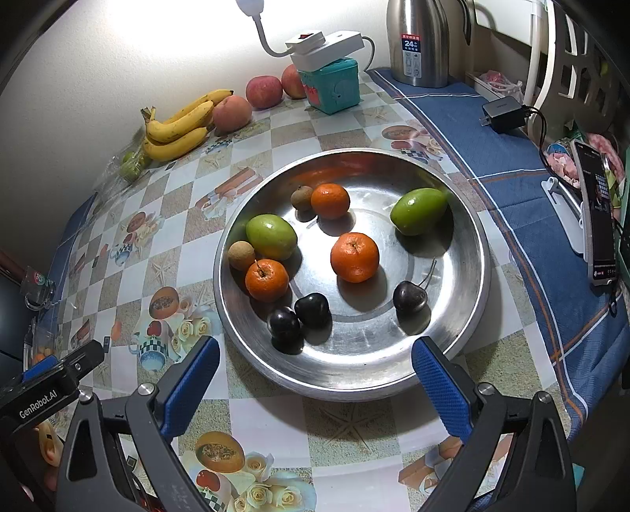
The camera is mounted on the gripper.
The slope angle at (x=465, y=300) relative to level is 62 deg.
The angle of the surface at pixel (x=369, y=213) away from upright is 90 deg.
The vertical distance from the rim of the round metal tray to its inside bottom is 3 cm.
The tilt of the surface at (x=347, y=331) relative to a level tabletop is 2 deg.
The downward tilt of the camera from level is 59 deg.
